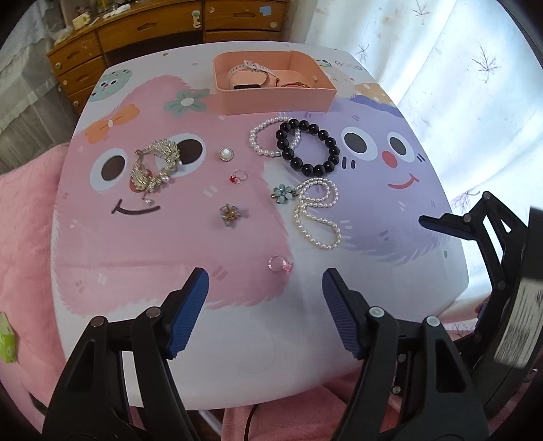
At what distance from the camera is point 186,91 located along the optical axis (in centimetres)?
29.3

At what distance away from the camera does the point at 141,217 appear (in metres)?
0.212

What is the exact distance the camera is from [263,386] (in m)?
0.166

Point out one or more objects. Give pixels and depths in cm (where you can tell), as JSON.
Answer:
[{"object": "long pearl necklace", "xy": [306, 205]}, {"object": "red ring", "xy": [239, 175]}, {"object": "pink ring", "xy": [278, 264]}, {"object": "watch", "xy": [249, 73]}, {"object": "pearl stud", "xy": [225, 154], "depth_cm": 24.8}, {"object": "wooden dresser", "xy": [163, 30]}]

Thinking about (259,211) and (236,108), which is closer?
(259,211)

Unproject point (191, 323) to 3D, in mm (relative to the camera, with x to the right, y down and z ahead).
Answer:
(-35, 53, 84)

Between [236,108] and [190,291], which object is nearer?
[190,291]

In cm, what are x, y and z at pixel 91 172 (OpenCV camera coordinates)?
(-25.6, -5.8, 22.1)

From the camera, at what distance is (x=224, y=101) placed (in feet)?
0.834

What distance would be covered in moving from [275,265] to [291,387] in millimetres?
145

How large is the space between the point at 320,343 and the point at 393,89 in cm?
52.7

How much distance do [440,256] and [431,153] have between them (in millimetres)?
213

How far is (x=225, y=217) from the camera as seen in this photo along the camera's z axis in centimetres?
21.4

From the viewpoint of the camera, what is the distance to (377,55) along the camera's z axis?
35.3 centimetres

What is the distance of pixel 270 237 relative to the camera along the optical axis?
0.225 m

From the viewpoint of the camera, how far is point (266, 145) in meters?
0.268

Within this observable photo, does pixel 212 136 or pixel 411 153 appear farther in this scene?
pixel 411 153

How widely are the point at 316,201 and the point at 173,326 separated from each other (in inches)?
8.37
